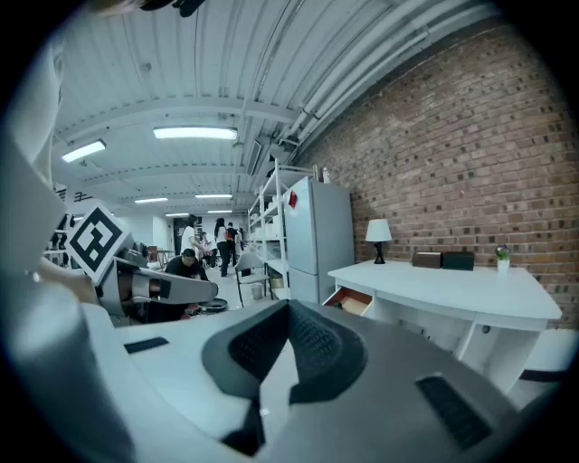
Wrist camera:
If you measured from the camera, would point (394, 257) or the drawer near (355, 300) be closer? The drawer near (355, 300) is in front.
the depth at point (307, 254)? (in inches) 47 in or so.
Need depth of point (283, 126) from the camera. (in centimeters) Its depth is about 208 cm.
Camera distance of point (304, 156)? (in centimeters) Around 233 cm.
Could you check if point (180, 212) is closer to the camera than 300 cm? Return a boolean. false
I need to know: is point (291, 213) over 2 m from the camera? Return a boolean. false
